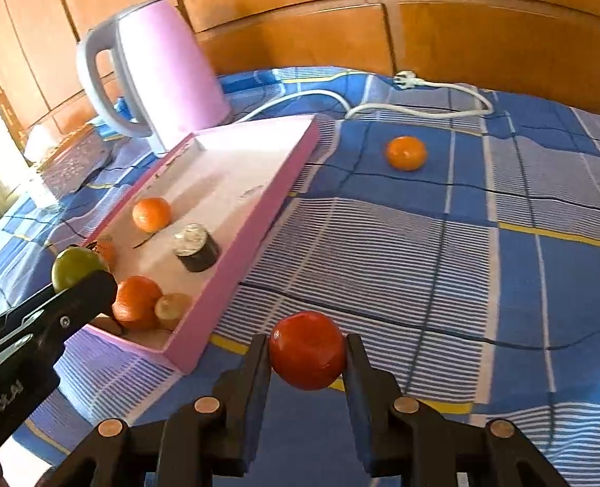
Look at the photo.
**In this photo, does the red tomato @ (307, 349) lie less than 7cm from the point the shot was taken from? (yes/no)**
no

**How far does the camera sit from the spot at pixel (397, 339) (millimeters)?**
about 174mm

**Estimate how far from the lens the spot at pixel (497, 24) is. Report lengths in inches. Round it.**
about 13in

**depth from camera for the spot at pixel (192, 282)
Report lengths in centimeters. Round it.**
about 24cm

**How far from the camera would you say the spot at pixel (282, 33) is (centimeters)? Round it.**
about 48cm

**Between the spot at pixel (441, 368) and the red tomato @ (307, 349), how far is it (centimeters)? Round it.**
about 9cm

